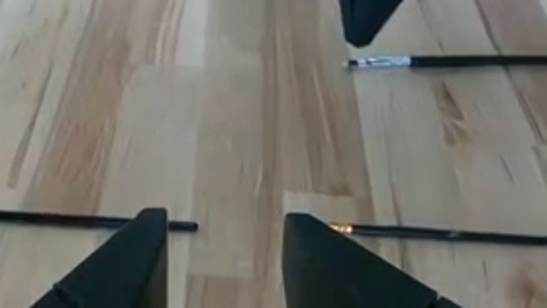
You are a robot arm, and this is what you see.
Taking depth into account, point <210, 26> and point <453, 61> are 15cm apart.
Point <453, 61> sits 40cm from the camera.
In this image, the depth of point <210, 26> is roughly 40cm.
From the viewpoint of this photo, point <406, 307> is 7cm away.
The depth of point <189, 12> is 41cm.
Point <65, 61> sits 36cm from the camera.
